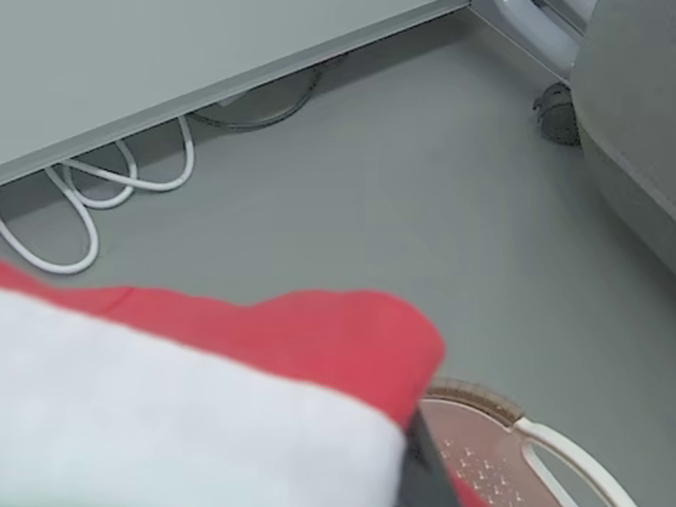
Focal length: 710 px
When the point at (165, 82) and the point at (271, 129) are compared by camera distance, the farther is the point at (271, 129).
The camera is separated from the point at (443, 262) by 62.6 centimeters.
The camera's distance to the point at (278, 244) comes out to 64.0 centimeters.
The depth of the point at (158, 113) is 63.9 centimeters.
The straight-line distance between the point at (509, 318) and the point at (158, 113) is 35.7 centimeters.
